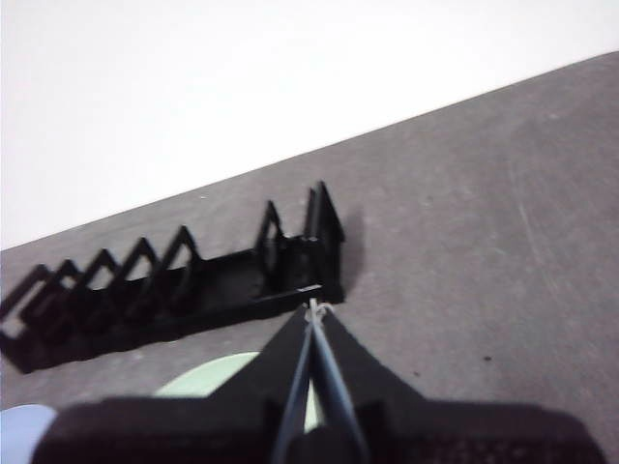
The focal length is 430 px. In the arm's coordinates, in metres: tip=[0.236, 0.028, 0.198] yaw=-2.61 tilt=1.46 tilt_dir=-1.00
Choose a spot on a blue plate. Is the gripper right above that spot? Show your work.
Blue plate: pixel (23, 425)
Spot straight below the gripper: below the picture
Offset right in the picture ≈ -0.348 m
Offset up in the picture ≈ 0.171 m
Picture right, in the arm's axes = (cos(yaw), sin(yaw)) = (cos(-2.61), sin(-2.61)) = (-0.862, -0.507)
Picture up, in the arm's axes = (-sin(yaw), cos(yaw)) = (0.507, -0.862)
Move = offset right · picture right + offset up · picture up = -0.348 · (-0.862, -0.507) + 0.171 · (0.507, -0.862) = (0.387, 0.029) m
New position = tip + move = (0.236, 0.028) + (0.387, 0.029) = (0.623, 0.057) m
Distance to move = √(0.387² + 0.029²) = 0.388 m
Lined up (within 0.02 m)? 0.388 ≥ 0.02, so no
